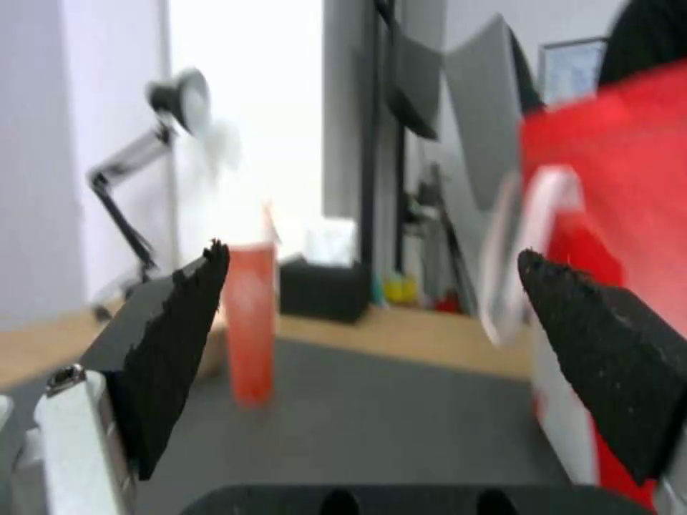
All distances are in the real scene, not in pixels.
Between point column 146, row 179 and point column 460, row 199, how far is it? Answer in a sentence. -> The distance of point column 460, row 199 from point column 146, row 179 is about 96.1 in.
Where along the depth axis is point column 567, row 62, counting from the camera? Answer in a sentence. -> Looking through the camera, point column 567, row 62 is about 91.1 in away.
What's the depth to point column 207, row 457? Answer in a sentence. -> Point column 207, row 457 lies at roughly 15.6 in from the camera.
